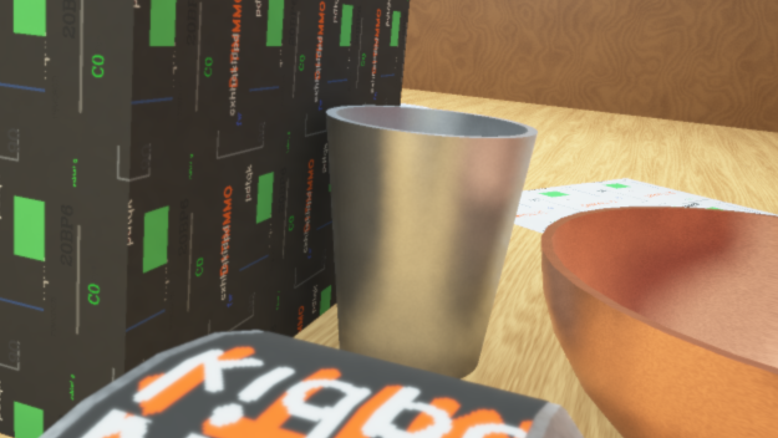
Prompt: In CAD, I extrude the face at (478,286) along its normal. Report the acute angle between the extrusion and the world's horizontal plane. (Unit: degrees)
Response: About 7°

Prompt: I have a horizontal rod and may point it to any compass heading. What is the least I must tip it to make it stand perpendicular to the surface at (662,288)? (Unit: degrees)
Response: About 32°

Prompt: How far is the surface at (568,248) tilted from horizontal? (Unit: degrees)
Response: About 81°

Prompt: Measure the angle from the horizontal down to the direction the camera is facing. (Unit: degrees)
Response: About 15°

